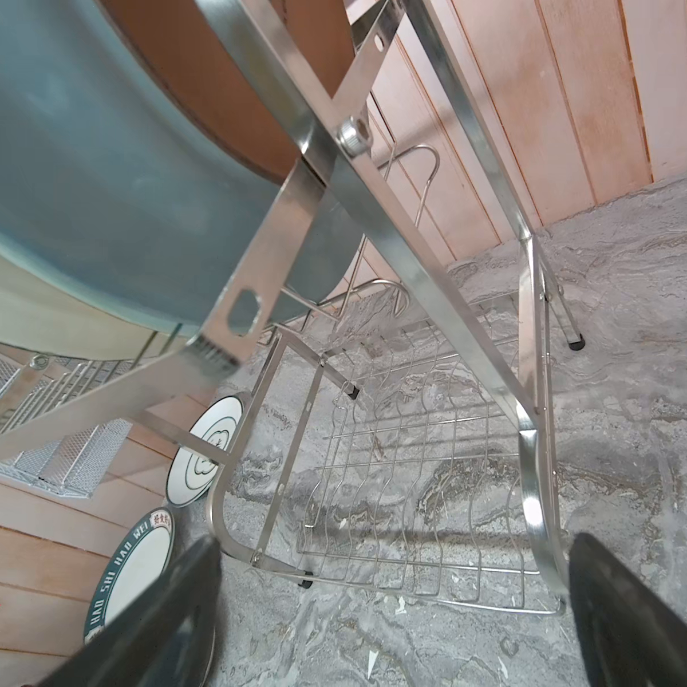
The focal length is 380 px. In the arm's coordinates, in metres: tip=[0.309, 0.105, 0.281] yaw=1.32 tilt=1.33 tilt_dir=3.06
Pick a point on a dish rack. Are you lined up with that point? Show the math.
Dish rack: pixel (440, 409)
Spot straight below the gripper: (629, 682)
Error right in the image ≈ -0.108 m
Error up in the image ≈ 0.244 m
Image right, in the arm's axes = (cos(yaw), sin(yaw)) = (cos(1.32), sin(1.32)) = (0.248, 0.969)
Image up, in the arm's axes = (-sin(yaw), cos(yaw)) = (-0.969, 0.248)
Move = error right × image right + error up × image up = -0.108 × (0.248, 0.969) + 0.244 × (-0.969, 0.248) = (-0.263, -0.044) m
Goal = tip + move = (0.309, 0.105) + (-0.263, -0.044) = (0.046, 0.061) m
Distance to move = √((-0.263)² + (-0.044)²) = 0.267 m
Lined up (within 0.02 m)? 0.267 ≥ 0.02, so no
